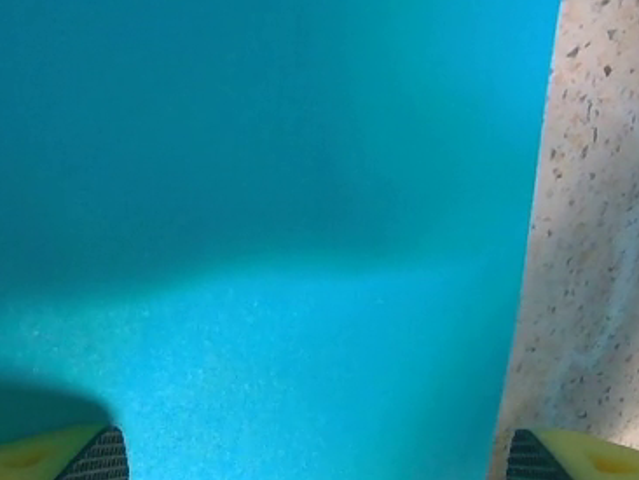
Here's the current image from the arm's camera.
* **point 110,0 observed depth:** 6.8 centimeters
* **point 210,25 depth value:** 7.6 centimeters
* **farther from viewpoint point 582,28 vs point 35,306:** point 582,28
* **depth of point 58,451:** 8.0 centimeters
